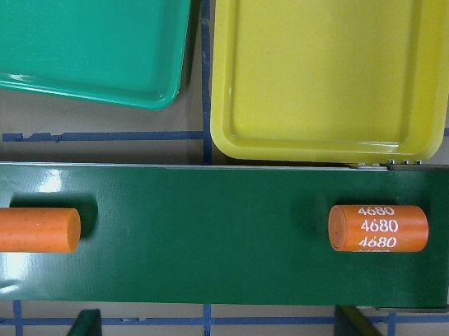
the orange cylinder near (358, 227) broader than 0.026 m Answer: yes
